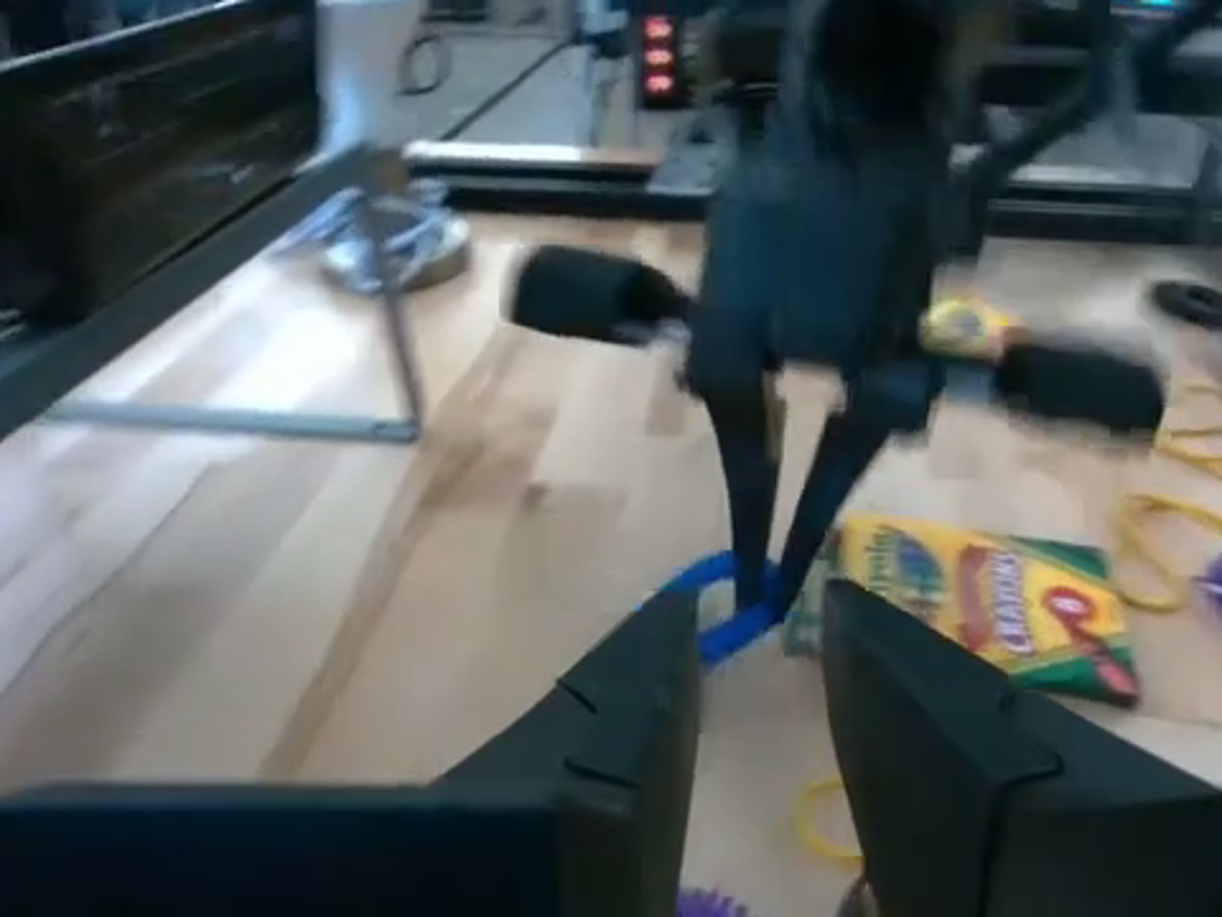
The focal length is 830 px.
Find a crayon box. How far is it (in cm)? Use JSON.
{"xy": [986, 599], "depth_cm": 29.2}
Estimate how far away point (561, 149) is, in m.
0.722
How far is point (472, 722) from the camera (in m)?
0.264
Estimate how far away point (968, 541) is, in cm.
31.4
